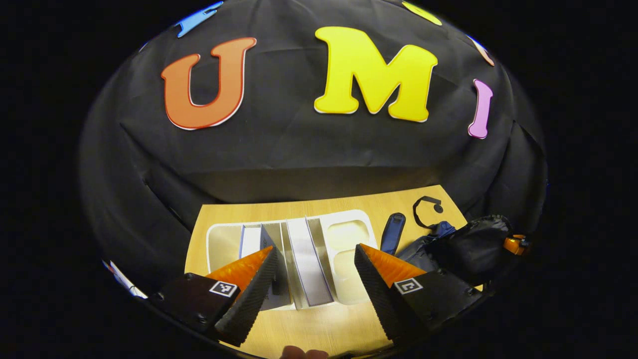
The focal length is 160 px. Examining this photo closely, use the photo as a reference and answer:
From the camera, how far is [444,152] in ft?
1.439

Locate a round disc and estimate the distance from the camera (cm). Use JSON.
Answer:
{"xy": [438, 209], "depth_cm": 54.0}

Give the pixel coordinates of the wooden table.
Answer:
(319, 329)

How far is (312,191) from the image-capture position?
1.723 ft

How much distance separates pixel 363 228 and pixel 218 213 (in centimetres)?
48.0

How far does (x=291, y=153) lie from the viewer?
0.401 meters

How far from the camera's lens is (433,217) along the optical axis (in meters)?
0.509

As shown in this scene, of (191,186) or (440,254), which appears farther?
(191,186)

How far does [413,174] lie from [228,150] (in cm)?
64.6

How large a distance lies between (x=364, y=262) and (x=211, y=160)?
450 millimetres

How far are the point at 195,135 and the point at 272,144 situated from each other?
22.0cm

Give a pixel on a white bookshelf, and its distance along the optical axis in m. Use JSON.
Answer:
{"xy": [349, 234], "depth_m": 0.287}

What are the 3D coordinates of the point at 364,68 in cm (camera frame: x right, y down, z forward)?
(9.9, -27.6, 24.4)

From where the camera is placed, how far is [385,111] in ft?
1.103

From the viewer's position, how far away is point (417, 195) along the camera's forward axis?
61.2 cm

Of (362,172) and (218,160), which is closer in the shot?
(218,160)

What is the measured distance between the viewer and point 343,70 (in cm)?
24.8

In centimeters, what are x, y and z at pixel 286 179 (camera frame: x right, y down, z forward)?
(-9.3, -0.7, 46.7)

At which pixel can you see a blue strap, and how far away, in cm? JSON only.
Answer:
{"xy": [394, 232], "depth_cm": 46.2}

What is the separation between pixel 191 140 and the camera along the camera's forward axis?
310mm

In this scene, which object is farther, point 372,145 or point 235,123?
point 372,145
